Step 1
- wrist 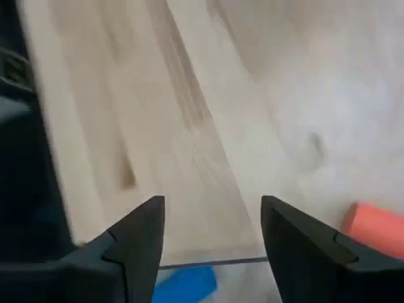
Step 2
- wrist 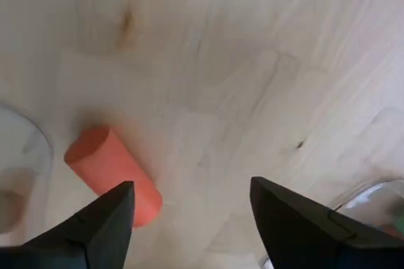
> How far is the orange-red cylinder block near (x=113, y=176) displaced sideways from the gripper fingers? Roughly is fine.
4 cm left
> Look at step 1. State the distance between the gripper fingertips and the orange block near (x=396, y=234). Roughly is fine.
~16 cm
